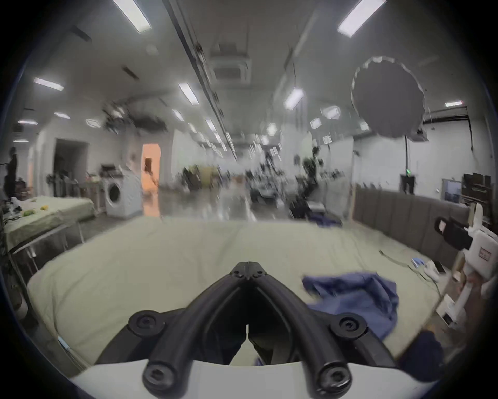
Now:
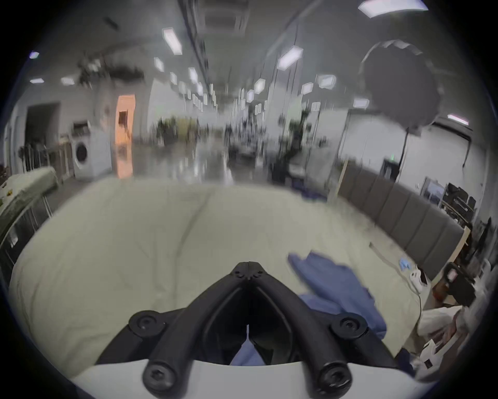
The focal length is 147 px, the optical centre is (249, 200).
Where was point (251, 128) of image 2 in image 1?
[269, 170]
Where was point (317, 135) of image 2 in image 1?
[331, 168]
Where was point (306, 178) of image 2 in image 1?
[326, 213]
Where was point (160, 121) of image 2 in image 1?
[184, 169]
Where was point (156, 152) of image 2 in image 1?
[181, 197]
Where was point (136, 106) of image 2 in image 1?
[161, 155]
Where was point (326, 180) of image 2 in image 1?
[344, 210]
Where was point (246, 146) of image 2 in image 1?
[266, 189]
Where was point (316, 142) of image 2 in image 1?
[330, 175]
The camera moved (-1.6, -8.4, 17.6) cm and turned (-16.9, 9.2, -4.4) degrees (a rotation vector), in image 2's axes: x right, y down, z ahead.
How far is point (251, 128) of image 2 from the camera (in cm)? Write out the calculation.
In image 1: (269, 170)
Lens distortion: too large to triangulate
Depth by eye ≈ 390.2 cm
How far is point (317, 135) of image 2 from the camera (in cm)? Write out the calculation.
In image 1: (331, 168)
Lens distortion: too large to triangulate
Depth by eye ≈ 307.9 cm
